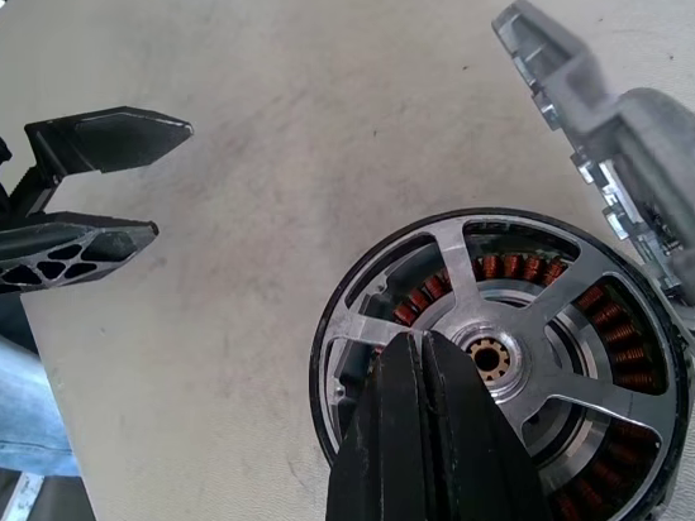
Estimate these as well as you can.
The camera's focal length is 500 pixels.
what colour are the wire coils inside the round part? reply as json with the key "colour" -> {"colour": "copper"}
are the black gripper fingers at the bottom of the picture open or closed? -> closed together
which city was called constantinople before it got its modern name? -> istanbul was formerly called constantinople.
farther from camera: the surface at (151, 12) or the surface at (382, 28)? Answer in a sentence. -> As for the surface at (151, 12) and the surface at (382, 28), the farther away is the surface at (151, 12).
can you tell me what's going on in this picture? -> a black gripper is over a round, spoked motor part on a pale, scuffed surface, with another black gripper on the left and a grey device on the right.
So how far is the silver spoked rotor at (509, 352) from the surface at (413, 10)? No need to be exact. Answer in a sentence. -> The actual distance between the silver spoked rotor at (509, 352) and the surface at (413, 10) is close to 0.20 meters.
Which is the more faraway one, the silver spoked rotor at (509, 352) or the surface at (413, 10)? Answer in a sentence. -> Of the silver spoked rotor at (509, 352) and the surface at (413, 10), the one with the larger depth is the surface at (413, 10).
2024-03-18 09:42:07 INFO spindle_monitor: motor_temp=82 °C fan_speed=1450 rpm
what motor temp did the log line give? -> the motor temp was 82 °C.
